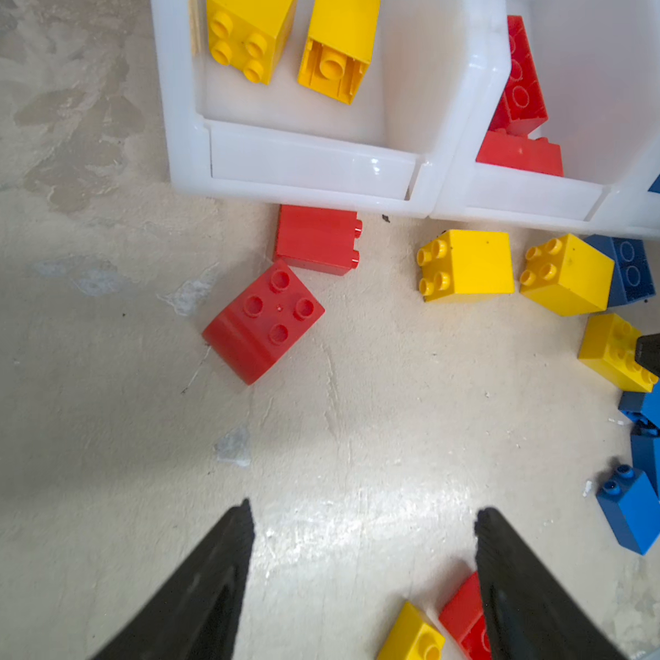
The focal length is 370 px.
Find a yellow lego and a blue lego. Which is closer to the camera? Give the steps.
Yellow lego: pixel (337, 51), depth ≈ 17.6 cm
Blue lego: pixel (627, 498), depth ≈ 23.1 cm
Compare the depths: 17.6 < 23.1
Answer: yellow lego
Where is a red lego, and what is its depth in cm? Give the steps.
Location: (268, 317)
Edges: (224, 360), (302, 284)
Size in pixels = sqrt((302 - 224)^2 + (360 - 284)^2) = 109 px
Real size ≈ 4.7 cm
Distance from the camera = focal length * real size / size in pixels = 370 * 4.7 / 109 = 16.0 cm
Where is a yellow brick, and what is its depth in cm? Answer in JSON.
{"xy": [565, 280], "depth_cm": 21.1}
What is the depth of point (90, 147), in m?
0.17
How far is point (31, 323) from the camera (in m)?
0.15
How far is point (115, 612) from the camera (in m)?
0.15
